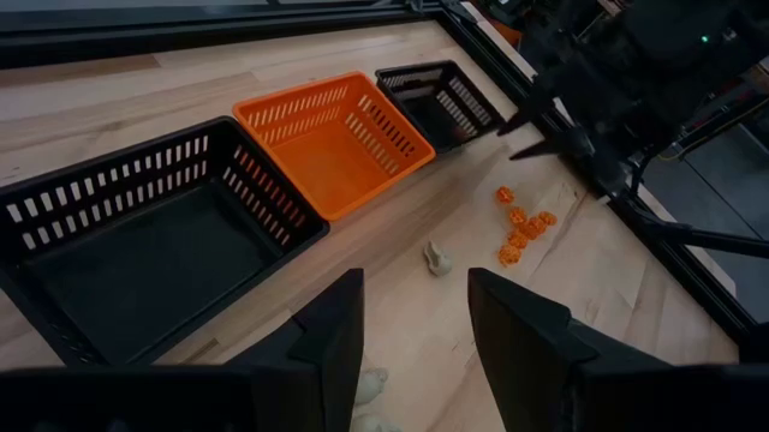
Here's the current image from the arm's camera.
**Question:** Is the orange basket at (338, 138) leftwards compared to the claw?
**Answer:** Yep

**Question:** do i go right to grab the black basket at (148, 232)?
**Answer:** Nope

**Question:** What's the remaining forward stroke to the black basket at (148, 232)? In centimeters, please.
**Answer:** Roughly 14.6 cm

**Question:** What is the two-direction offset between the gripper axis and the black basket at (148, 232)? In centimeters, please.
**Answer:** 17.3 cm left, then 4.2 cm down

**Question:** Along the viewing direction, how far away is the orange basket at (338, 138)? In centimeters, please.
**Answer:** Roughly 39.9 cm

